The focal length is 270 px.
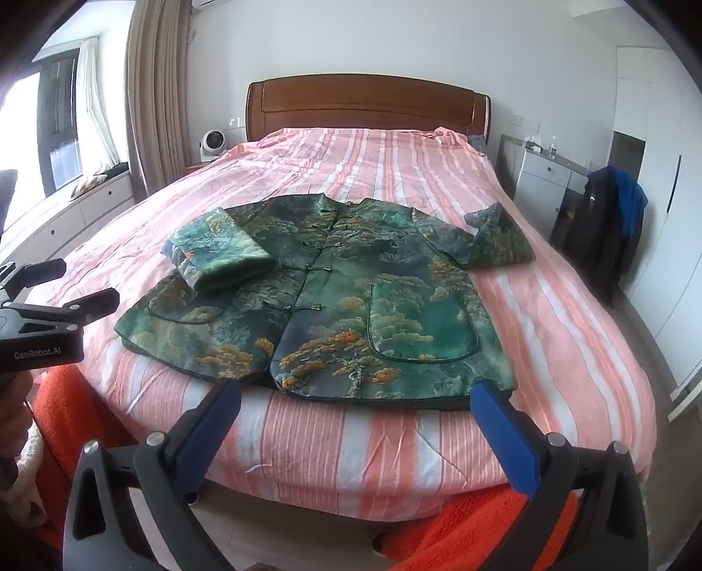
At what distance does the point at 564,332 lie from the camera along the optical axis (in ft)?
1.152

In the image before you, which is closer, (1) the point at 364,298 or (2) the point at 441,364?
(2) the point at 441,364

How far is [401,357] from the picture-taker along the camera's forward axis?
0.285 metres

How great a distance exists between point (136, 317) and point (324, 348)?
28.4 centimetres

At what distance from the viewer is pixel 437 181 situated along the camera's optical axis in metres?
1.070

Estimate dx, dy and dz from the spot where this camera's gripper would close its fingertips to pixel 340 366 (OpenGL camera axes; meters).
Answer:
(-0.015, -0.032, -0.146)

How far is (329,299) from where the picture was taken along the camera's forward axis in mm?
355

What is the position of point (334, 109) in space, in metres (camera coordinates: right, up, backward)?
(-0.144, 1.449, -1.650)

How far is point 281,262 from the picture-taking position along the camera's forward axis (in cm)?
42.6

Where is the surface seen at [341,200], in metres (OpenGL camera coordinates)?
(-0.039, 0.305, -0.771)

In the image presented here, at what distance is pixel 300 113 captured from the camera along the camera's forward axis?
66.57 inches

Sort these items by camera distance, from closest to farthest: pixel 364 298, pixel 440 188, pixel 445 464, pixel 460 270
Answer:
1. pixel 445 464
2. pixel 364 298
3. pixel 460 270
4. pixel 440 188

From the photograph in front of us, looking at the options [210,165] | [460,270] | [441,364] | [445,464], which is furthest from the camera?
[210,165]

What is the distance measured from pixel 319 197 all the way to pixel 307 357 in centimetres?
50.8

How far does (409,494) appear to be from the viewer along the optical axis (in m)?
0.216

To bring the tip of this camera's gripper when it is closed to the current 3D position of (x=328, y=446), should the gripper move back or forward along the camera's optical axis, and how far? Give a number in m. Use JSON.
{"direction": "forward", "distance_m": 0.103}

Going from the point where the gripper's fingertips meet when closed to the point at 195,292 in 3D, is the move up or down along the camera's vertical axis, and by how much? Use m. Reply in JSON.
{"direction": "up", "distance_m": 0.051}

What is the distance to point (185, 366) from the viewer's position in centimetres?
25.7

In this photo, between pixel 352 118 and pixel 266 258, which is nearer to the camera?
pixel 266 258

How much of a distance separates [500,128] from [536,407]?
2293mm

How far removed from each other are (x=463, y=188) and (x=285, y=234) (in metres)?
0.840

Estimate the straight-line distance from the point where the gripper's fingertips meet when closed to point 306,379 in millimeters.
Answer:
145

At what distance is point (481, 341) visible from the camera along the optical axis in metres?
0.297

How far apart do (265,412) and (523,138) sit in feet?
8.319

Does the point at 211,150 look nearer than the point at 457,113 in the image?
No

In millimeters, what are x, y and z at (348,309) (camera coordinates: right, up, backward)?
(-7, -10, -343)

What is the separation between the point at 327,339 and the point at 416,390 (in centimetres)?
11.5
